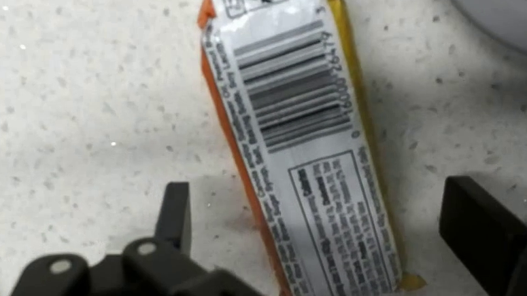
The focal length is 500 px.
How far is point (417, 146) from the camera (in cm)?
16.5
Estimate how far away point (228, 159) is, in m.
0.172
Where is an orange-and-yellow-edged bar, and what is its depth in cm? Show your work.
Location: (302, 138)
Opposite edges: (231, 152), (367, 114)
Span in pixels = sqrt((367 - 231)^2 + (152 - 114)^2) = 141 px
True span ≈ 4.0 cm
Depth = focal length * true span / span in pixels = 500 * 4.0 / 141 = 14.2 cm
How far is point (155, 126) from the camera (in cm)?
17.0
